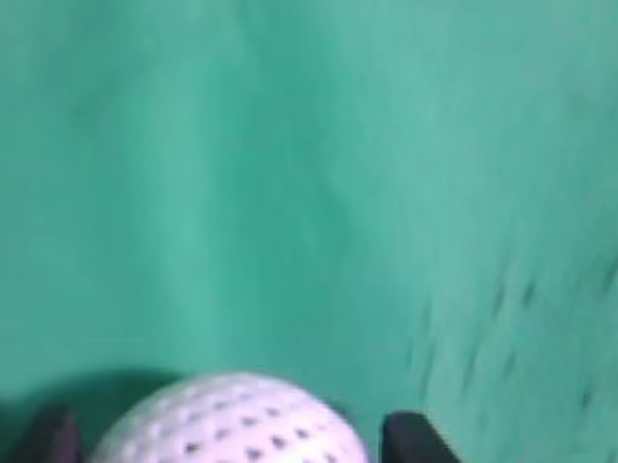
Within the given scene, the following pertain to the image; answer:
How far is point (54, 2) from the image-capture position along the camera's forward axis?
132 mm

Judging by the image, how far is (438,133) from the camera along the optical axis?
137mm

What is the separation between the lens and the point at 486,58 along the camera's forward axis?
0.135m

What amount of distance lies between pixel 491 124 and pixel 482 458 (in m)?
0.053

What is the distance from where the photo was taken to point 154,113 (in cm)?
13.5

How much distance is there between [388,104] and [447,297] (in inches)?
1.23

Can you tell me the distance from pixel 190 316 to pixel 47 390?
27 millimetres

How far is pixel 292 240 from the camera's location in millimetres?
140

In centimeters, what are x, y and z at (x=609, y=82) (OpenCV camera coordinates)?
(4.3, -2.2, 13.6)

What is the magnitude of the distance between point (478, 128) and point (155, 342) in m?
0.060

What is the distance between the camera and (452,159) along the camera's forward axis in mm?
138

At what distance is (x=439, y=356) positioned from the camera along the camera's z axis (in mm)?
144

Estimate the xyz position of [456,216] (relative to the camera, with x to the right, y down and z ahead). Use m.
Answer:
(0.022, -0.002, 0.140)

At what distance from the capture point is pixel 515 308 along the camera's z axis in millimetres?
143

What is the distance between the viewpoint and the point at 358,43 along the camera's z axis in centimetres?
13.4

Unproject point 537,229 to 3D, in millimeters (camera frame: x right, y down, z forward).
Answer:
(34, 0, 140)

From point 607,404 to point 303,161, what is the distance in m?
0.061

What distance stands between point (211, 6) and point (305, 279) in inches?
1.72
